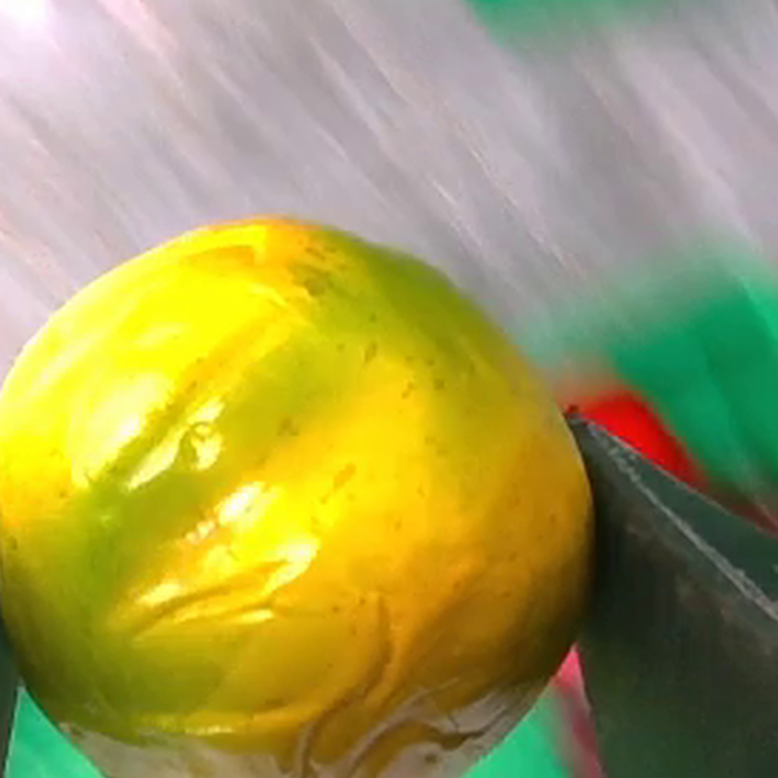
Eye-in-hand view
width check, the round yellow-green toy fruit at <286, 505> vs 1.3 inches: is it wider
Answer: Yes
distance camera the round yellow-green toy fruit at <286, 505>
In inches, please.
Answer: 3.9 inches
